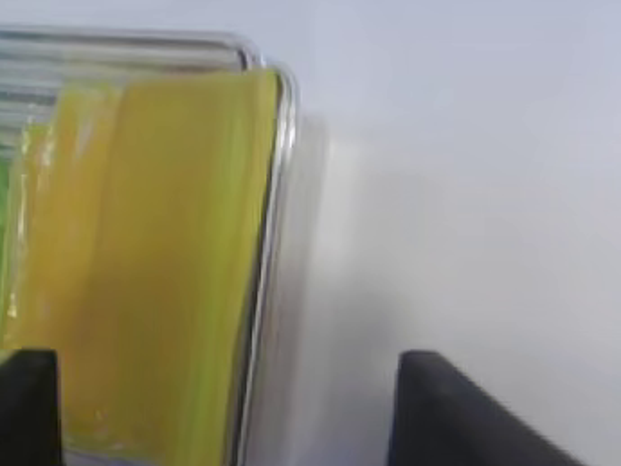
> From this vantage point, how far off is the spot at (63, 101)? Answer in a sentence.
In camera coordinates, the spot at (63, 101) has a depth of 24.7 centimeters.
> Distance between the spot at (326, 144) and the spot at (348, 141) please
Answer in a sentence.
The direct distance between the spot at (326, 144) and the spot at (348, 141) works out to 0.7 centimeters.
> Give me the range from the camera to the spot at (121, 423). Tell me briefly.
The spot at (121, 423) sits 22.1 centimeters from the camera.
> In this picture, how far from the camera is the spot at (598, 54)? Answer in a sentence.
The camera is separated from the spot at (598, 54) by 24.2 centimeters.
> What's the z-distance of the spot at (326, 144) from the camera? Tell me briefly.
The spot at (326, 144) sits 26.2 centimeters from the camera.
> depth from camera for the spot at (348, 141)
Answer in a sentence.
Measured from the camera, the spot at (348, 141) is 26.0 centimeters away.
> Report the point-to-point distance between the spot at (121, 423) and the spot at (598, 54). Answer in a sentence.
Measured point to point, the spot at (121, 423) and the spot at (598, 54) are 15.8 centimeters apart.
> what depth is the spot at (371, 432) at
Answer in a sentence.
Measured from the camera, the spot at (371, 432) is 25.3 centimeters away.
